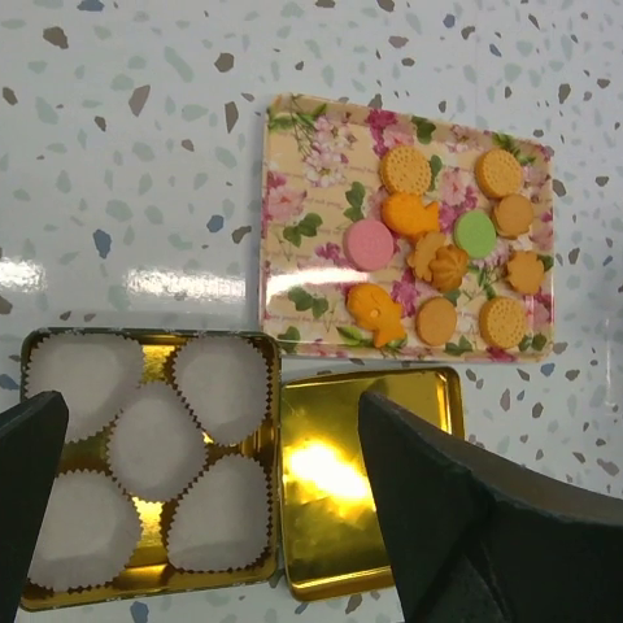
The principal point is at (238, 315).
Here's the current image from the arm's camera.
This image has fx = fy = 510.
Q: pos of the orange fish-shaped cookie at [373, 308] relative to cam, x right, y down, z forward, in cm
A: (11.1, -0.6, 41.5)
